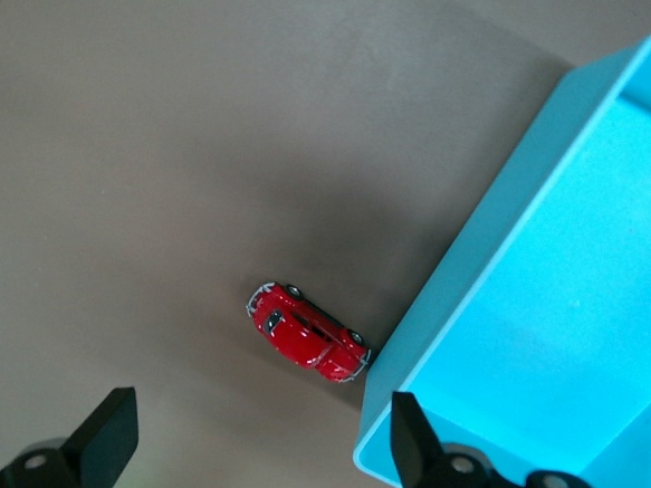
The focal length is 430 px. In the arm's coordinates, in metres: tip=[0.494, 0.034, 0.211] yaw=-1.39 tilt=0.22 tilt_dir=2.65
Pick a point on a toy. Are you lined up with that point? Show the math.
Toy: pixel (295, 325)
Going straight down, the gripper lands at: (316, 241)
Offset right in the picture ≈ -0.014 m
Offset up in the picture ≈ -0.064 m
Picture right, in the arm's axes = (cos(yaw), sin(yaw)) = (cos(-1.39), sin(-1.39)) = (0.180, -0.984)
Picture up, in the arm's axes = (-sin(yaw), cos(yaw)) = (0.984, 0.180)
Move = offset right · picture right + offset up · picture up = -0.014 · (0.180, -0.984) + (-0.064) · (0.984, 0.180) = (-0.065, 0.002) m
Goal = tip + move = (0.494, 0.034) + (-0.065, 0.002) = (0.429, 0.036) m
Distance to move = √((-0.065)² + 0.002²) = 0.065 m
Lined up (within 0.02 m)? 0.065 ≥ 0.02, so no
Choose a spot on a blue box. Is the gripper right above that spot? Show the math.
Blue box: pixel (520, 347)
Going straight down, the gripper lands at: (316, 241)
Offset right in the picture ≈ 0.179 m
Offset up in the picture ≈ -0.091 m
Picture right, in the arm's axes = (cos(yaw), sin(yaw)) = (cos(-1.39), sin(-1.39)) = (0.180, -0.984)
Picture up, in the arm's axes = (-sin(yaw), cos(yaw)) = (0.984, 0.180)
Move = offset right · picture right + offset up · picture up = 0.179 · (0.180, -0.984) + (-0.091) · (0.984, 0.180) = (-0.057, -0.193) m
Goal = tip + move = (0.494, 0.034) + (-0.057, -0.193) = (0.437, -0.159) m
Distance to move = √((-0.057)² + (-0.193)²) = 0.201 m
Lined up (within 0.02 m)? 0.201 ≥ 0.02, so no
